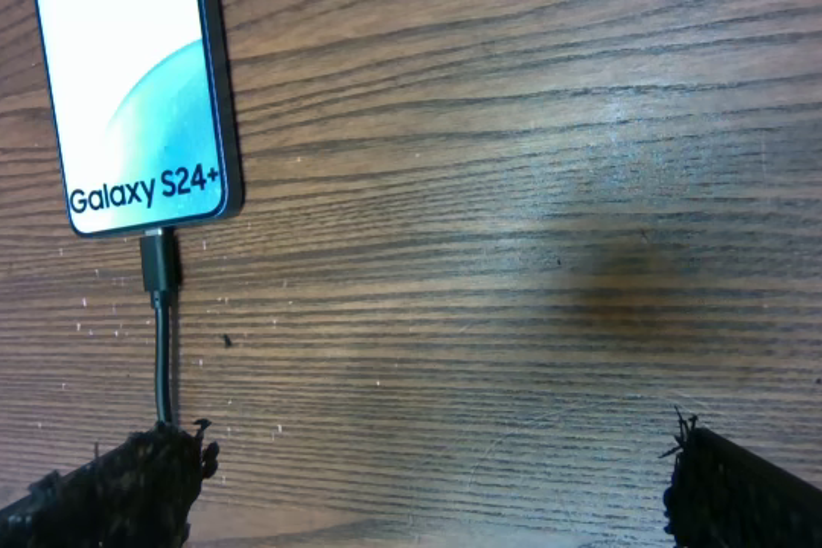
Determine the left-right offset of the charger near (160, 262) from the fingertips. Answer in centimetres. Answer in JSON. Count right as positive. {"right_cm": -10.0}
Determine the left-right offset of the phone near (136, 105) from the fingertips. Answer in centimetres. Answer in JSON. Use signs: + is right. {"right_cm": -10.6}
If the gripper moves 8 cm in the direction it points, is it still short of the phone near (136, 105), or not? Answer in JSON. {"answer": true}
